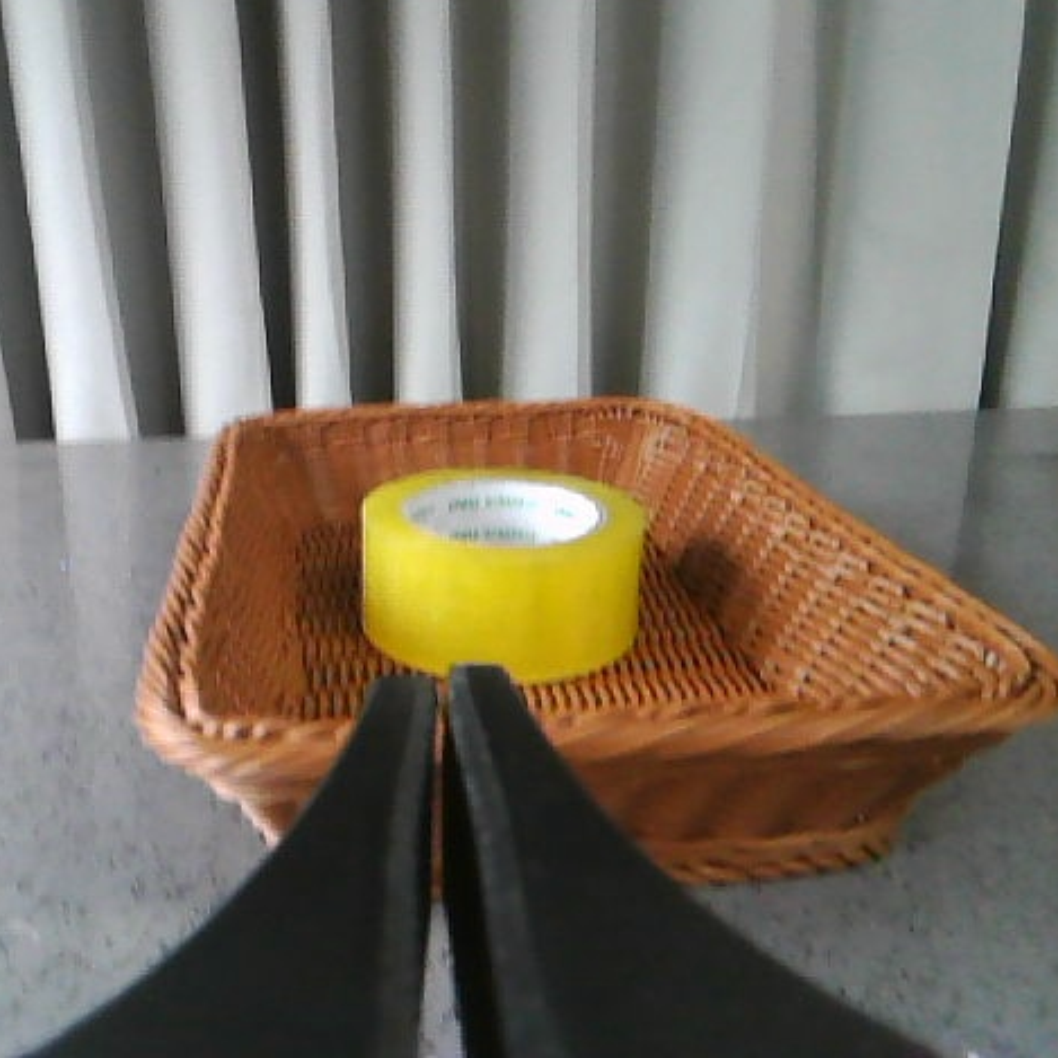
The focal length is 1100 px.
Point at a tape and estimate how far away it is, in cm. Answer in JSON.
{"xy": [508, 567], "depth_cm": 38.7}
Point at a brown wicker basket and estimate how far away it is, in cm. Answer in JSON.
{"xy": [808, 675], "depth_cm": 39.3}
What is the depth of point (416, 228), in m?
0.753
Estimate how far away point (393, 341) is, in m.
0.793
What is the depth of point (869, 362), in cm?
83.1
